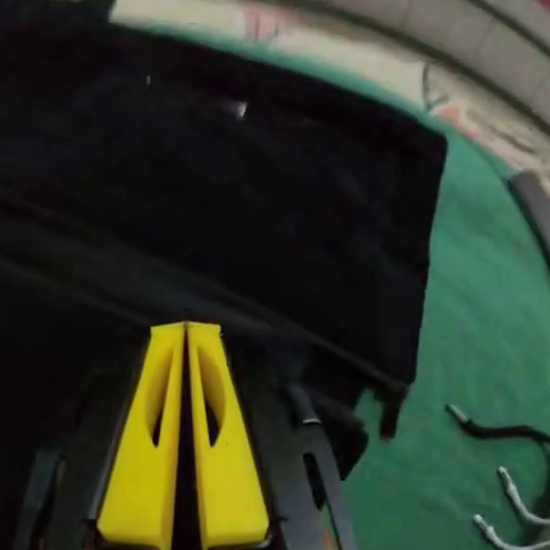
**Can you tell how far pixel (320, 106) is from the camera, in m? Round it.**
0.37

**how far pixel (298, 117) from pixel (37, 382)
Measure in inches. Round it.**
15

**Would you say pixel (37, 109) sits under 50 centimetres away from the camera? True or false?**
true

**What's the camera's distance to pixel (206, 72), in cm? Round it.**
37

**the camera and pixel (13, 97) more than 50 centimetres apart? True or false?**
false

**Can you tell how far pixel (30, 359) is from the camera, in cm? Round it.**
20

